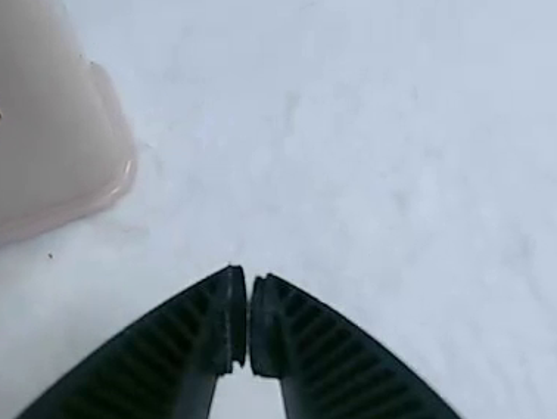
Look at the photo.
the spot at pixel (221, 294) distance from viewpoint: 13 centimetres.
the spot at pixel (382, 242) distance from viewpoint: 23 centimetres.
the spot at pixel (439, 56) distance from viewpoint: 27 centimetres.
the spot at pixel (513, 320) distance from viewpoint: 21 centimetres.
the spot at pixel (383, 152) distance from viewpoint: 25 centimetres.
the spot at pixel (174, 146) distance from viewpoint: 26 centimetres.
